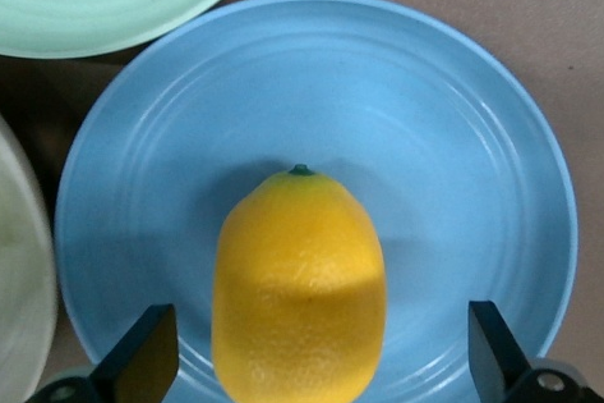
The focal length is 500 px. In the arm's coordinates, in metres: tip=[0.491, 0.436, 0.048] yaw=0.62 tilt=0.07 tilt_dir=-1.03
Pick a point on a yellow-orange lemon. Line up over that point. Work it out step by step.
Yellow-orange lemon: at (303, 297)
Going straight down, the gripper lands at: (323, 311)
Offset right in the picture ≈ -0.005 m
Offset up in the picture ≈ 0.011 m
Picture right, in the arm's axes = (cos(yaw), sin(yaw)) = (cos(0.62), sin(0.62)) = (0.814, 0.581)
Picture up, in the arm's axes = (-sin(yaw), cos(yaw)) = (-0.581, 0.814)
Move = offset right · picture right + offset up · picture up = -0.005 · (0.814, 0.581) + 0.011 · (-0.581, 0.814) = (-0.010, 0.006) m
New position = tip + move = (0.491, 0.436) + (-0.010, 0.006) = (0.481, 0.442) m
Distance to move = √((-0.010)² + 0.006²) = 0.012 m
Lined up before the move (within 0.02 m)? 0.012 < 0.02, so yes
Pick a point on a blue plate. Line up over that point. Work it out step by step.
Blue plate: at (455, 143)
Going straight down, the gripper lands at: (323, 311)
Offset right in the picture ≈ 0.050 m
Offset up in the picture ≈ 0.048 m
Picture right, in the arm's axes = (cos(yaw), sin(yaw)) = (cos(0.62), sin(0.62)) = (0.814, 0.581)
Picture up, in the arm's axes = (-sin(yaw), cos(yaw)) = (-0.581, 0.814)
Move = offset right · picture right + offset up · picture up = 0.050 · (0.814, 0.581) + 0.048 · (-0.581, 0.814) = (0.013, 0.068) m
New position = tip + move = (0.491, 0.436) + (0.013, 0.068) = (0.504, 0.504) m
Distance to move = √(0.013² + 0.068²) = 0.069 m
Lined up before the move (within 0.02 m)? 0.069 ≥ 0.02, so no
